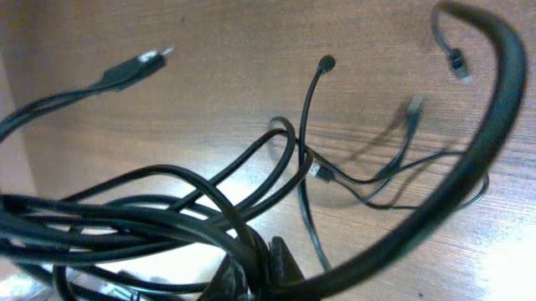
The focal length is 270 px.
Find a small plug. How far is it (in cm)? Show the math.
Position in the image: (458, 63)
Edge pixels: (452, 51), (466, 83)
Size in pixels = sqrt((466 - 452)^2 + (83 - 51)^2) = 35 px
Physical size: about 2.8 cm
Depth = focal length * physical size / size in pixels = 270 * 2.8 / 35 = 21.6 cm
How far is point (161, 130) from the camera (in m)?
0.43
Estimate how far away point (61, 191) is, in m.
0.67
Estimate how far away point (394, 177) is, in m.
0.27
